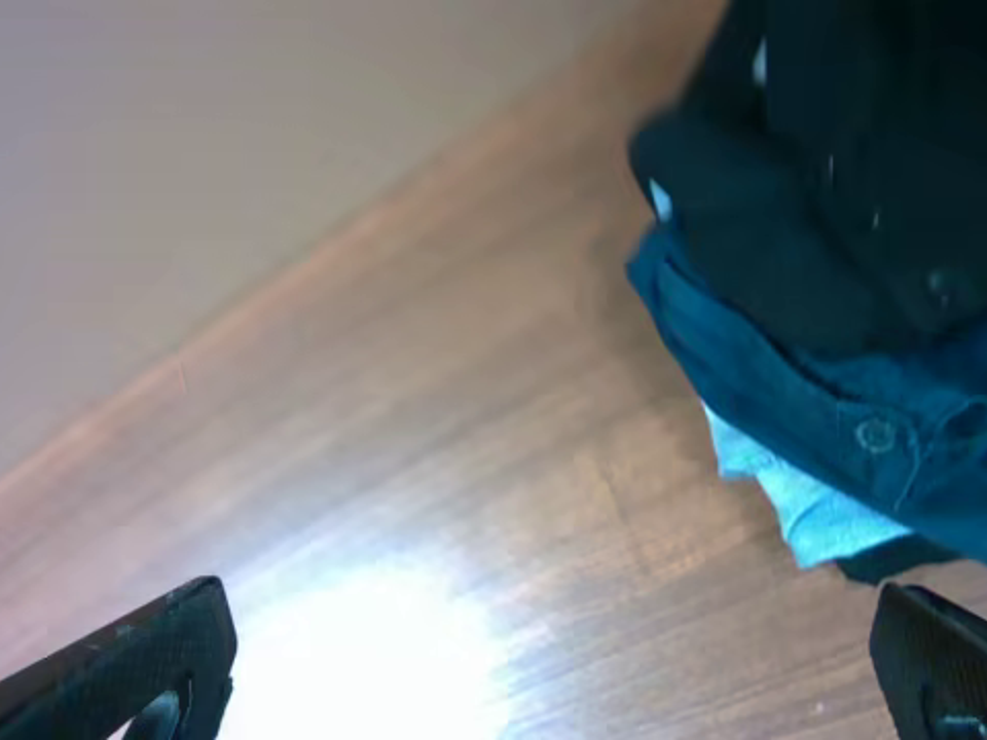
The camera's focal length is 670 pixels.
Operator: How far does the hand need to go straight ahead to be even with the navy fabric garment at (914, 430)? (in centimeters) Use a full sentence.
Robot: The forward distance from the fingertips along the approach axis to the navy fabric garment at (914, 430) is 17.0 cm.
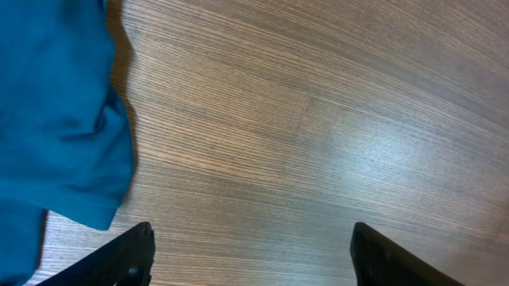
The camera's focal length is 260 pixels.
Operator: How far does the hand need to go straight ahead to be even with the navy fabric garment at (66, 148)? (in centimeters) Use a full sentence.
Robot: The forward distance from the fingertips along the approach axis to the navy fabric garment at (66, 148) is 9.1 cm.
